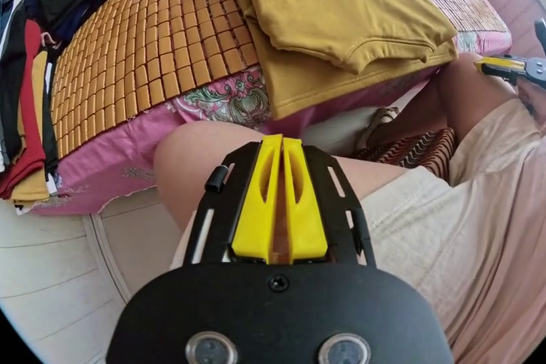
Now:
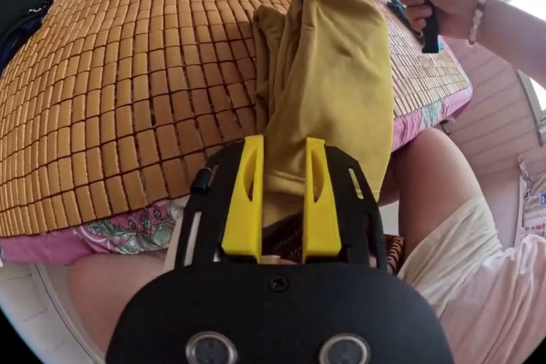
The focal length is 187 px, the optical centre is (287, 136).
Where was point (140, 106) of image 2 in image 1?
[233, 15]
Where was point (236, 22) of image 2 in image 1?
out of view
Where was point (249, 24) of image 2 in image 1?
out of view
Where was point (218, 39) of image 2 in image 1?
out of view
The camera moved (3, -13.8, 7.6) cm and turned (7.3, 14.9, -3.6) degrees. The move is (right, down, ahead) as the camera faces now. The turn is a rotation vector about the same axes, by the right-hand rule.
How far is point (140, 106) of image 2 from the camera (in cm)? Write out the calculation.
Same point in image 1: (233, 15)
Lens distortion: too large to triangulate
Depth ≈ 18.2 cm
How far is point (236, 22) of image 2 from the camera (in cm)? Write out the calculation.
Same point in image 1: out of view, so can't triangulate
Depth ≈ 28.2 cm
